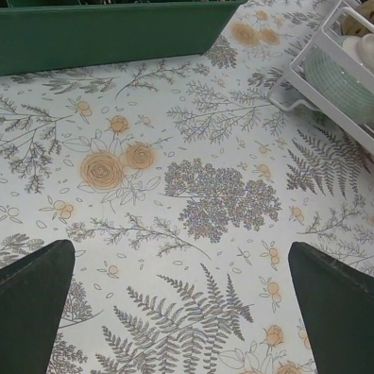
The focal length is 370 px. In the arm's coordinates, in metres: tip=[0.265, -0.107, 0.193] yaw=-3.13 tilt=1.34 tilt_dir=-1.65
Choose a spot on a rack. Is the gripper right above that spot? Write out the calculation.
Rack: at (361, 78)
Spot straight below the gripper: (102, 314)
Gap right in the image ≈ 0.229 m
Gap up in the image ≈ 0.242 m
Image right, in the arm's axes = (cos(yaw), sin(yaw)) = (cos(-3.13), sin(-3.13)) = (-1.000, -0.012)
Image up, in the arm's axes = (-sin(yaw), cos(yaw)) = (0.012, -1.000)
Move = gap right × image right + gap up × image up = 0.229 × (-1.000, -0.012) + 0.242 × (0.012, -1.000) = (-0.226, -0.245) m
Goal = tip + move = (0.265, -0.107) + (-0.226, -0.245) = (0.039, -0.352) m
Length of the move = √((-0.226)² + (-0.245)²) = 0.333 m
Lined up (within 0.02 m)? 0.333 ≥ 0.02, so no
